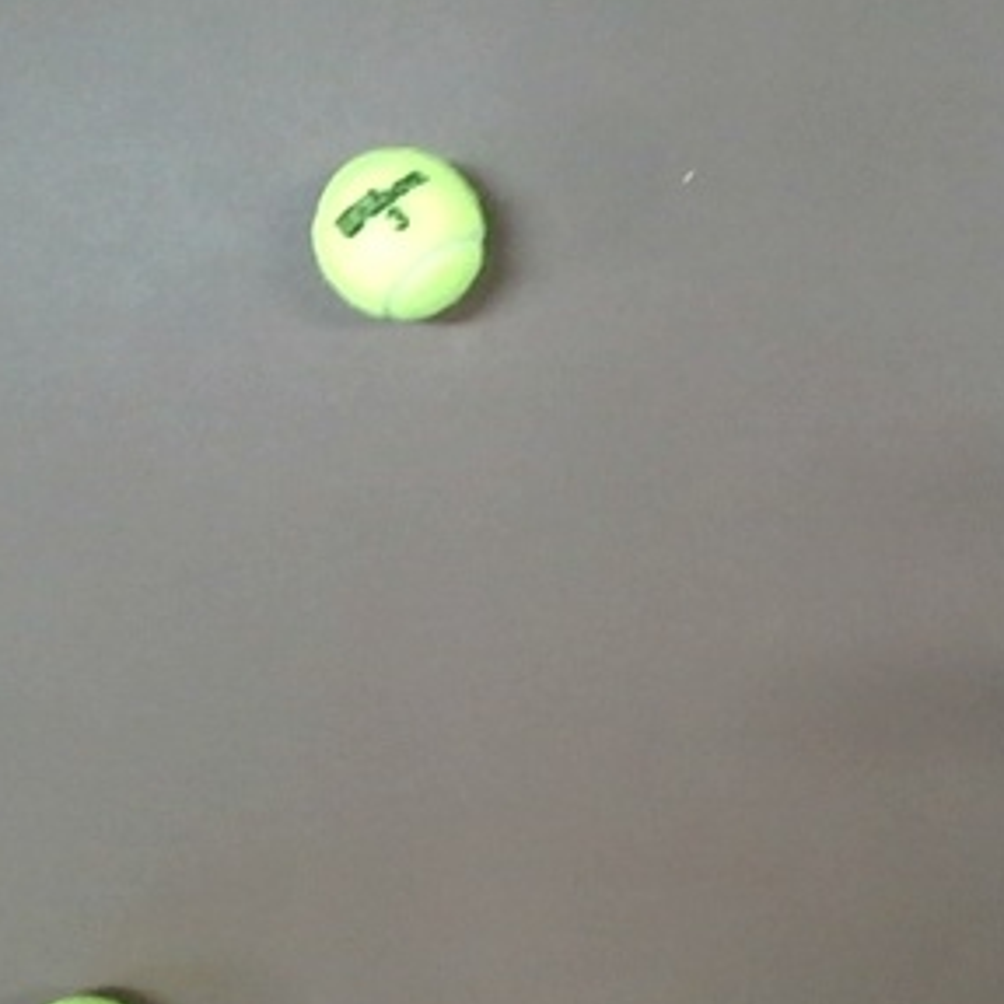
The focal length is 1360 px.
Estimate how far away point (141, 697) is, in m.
0.635
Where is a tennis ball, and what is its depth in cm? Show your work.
Pixel: (397, 218)
Opposite edges: (398, 148), (398, 320)
Apparent span = 320 - 148 = 172 px
Physical span ~ 6.7 cm
Depth = focal length * physical span / apparent span = 1360 * 6.7 / 172 = 53.0 cm
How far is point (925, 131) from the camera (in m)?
0.576
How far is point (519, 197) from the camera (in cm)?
58.5
